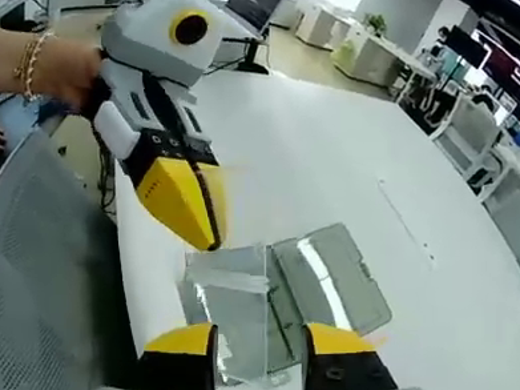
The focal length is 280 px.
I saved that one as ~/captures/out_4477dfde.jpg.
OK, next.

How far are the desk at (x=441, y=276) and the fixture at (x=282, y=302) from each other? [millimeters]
426
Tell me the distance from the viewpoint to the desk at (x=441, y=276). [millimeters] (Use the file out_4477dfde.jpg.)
523
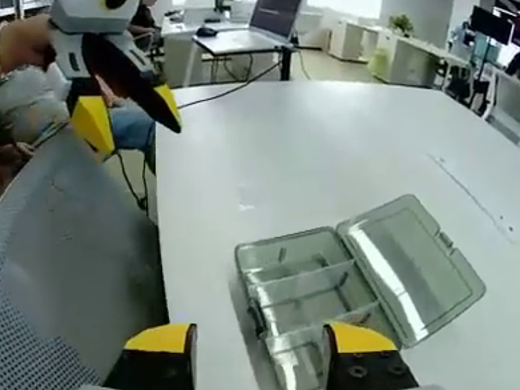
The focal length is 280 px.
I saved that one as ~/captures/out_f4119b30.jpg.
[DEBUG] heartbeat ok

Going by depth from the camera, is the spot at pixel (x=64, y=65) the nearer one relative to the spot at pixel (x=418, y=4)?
Yes.
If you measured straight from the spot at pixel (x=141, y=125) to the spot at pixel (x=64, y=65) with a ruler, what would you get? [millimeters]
899
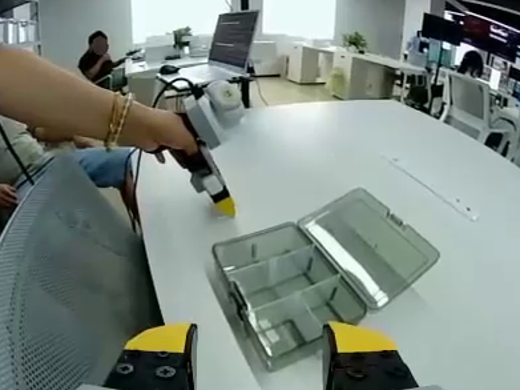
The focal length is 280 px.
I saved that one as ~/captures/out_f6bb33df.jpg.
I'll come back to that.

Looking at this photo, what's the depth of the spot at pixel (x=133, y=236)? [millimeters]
425
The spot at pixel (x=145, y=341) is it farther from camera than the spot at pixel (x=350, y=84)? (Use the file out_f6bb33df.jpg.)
No.
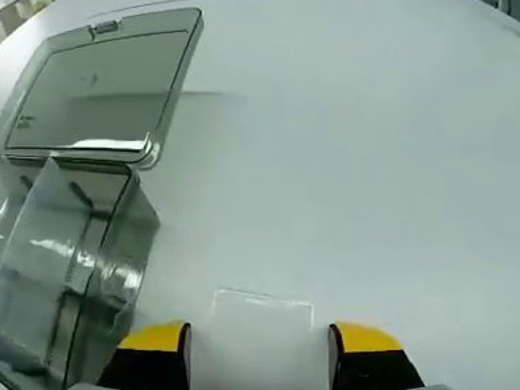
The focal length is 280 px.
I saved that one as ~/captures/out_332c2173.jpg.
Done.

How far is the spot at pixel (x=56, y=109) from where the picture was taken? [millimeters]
148
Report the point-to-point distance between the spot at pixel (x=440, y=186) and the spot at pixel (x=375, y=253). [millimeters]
75
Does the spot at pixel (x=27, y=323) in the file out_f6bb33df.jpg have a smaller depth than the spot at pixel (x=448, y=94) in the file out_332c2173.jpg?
Yes.
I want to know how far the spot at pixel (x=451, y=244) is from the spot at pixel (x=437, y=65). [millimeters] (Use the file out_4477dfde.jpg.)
4138
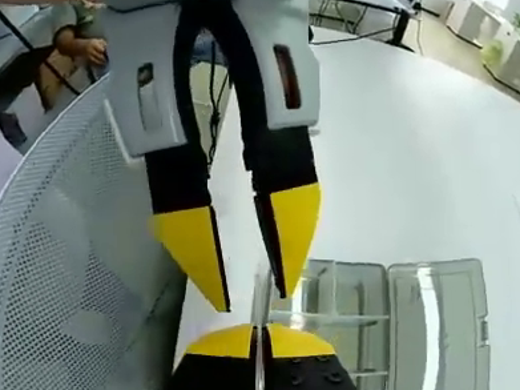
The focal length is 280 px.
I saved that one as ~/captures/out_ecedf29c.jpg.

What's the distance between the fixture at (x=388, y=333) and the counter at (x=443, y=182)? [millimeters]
285
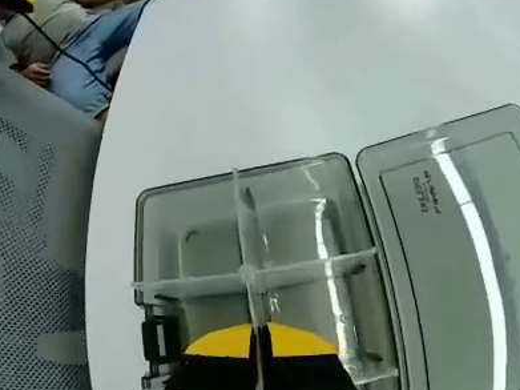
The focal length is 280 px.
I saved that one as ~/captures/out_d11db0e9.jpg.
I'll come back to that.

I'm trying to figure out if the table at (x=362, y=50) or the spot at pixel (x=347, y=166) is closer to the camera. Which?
spot at pixel (x=347, y=166)
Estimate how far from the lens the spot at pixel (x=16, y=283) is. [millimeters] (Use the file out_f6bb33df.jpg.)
161
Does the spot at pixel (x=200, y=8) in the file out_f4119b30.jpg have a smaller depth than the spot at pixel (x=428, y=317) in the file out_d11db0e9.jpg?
No.
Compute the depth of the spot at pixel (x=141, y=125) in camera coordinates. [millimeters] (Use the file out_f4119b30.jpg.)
994
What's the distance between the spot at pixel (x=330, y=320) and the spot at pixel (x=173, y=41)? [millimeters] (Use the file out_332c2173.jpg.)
183
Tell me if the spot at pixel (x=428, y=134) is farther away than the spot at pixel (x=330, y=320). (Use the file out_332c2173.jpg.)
Yes.
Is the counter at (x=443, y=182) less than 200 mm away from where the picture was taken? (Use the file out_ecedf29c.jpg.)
No.
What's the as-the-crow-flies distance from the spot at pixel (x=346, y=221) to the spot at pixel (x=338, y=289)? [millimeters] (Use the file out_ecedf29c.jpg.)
88
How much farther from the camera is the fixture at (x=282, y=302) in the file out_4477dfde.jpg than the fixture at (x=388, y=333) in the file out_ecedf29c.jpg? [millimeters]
127
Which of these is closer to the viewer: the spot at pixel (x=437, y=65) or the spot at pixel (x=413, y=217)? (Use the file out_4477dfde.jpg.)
spot at pixel (x=413, y=217)
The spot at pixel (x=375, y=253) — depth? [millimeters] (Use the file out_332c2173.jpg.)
141
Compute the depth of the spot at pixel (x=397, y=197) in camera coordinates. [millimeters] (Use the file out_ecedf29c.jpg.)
360
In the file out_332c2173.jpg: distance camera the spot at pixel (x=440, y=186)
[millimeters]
163
